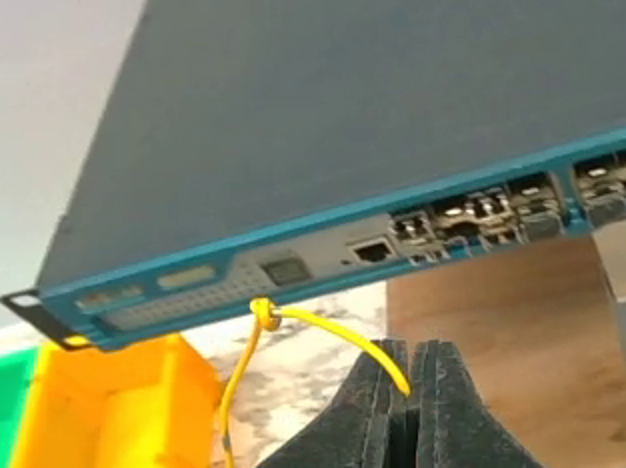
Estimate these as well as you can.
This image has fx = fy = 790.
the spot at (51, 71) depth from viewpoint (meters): 0.599
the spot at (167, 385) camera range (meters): 0.575
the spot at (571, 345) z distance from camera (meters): 0.533
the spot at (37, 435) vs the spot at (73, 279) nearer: spot at (73, 279)
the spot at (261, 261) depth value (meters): 0.305
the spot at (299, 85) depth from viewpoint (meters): 0.341
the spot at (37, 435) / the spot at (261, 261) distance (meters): 0.370
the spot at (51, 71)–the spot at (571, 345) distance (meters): 0.418
